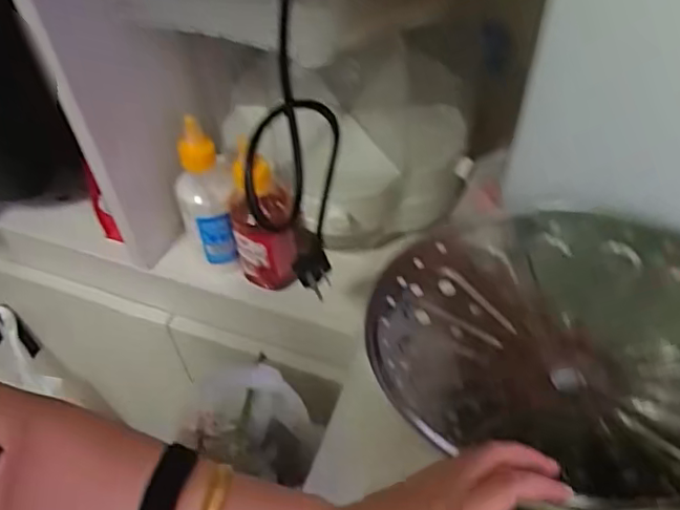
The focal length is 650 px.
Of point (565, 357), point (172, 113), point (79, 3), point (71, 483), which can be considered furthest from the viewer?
point (172, 113)

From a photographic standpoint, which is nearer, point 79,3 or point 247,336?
point 79,3

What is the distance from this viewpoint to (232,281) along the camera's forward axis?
65.6cm

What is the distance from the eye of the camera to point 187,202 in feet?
1.921

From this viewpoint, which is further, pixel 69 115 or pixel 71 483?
pixel 69 115

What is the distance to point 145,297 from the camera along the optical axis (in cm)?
72.2

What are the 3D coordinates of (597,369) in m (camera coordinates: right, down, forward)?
(0.170, 0.076, 0.429)

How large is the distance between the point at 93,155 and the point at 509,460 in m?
0.407

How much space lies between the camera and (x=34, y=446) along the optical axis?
37.0 cm

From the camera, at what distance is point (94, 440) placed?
381mm

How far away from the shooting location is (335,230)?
60.0 cm

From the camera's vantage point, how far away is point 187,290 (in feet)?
2.219

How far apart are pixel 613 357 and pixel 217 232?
362 mm

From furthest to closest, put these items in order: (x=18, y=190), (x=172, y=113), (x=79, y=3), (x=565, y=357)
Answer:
(x=18, y=190)
(x=172, y=113)
(x=79, y=3)
(x=565, y=357)

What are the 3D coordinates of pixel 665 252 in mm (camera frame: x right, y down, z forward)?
(179, -1, 356)

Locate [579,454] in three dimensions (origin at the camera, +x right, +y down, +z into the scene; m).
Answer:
(0.179, 0.149, 0.485)

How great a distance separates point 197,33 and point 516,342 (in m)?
0.322

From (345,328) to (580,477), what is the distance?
0.236 m

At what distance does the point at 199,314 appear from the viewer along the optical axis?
0.702 metres

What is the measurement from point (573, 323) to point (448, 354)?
94 mm

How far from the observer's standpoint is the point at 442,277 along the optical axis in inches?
16.70

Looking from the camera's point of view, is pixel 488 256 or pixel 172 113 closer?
pixel 488 256

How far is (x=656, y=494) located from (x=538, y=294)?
0.671 feet
